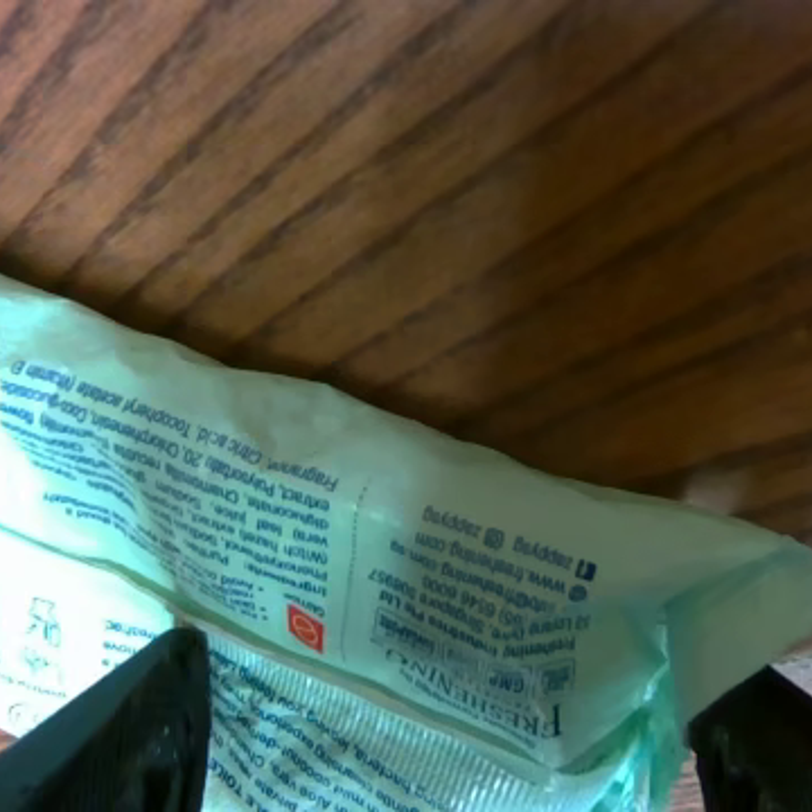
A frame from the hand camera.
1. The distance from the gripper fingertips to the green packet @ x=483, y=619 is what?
roughly 0.6 inches
